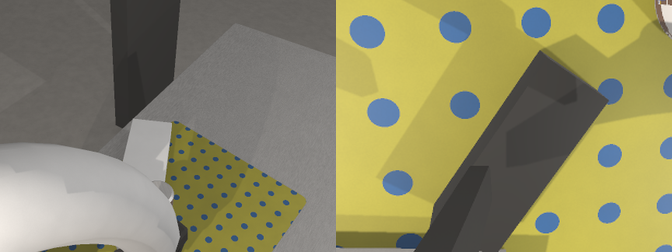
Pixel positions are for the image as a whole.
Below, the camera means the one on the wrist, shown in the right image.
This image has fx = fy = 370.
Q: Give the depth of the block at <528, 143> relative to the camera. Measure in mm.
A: approx. 164 millimetres
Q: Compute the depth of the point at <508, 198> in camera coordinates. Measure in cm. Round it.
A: approx. 17 centimetres
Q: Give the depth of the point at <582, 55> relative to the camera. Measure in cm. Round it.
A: approx. 17 centimetres
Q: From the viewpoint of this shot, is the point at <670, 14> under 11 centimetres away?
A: nope
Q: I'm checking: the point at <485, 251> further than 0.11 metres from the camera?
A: yep
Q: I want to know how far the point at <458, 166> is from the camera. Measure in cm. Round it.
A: approx. 19 centimetres
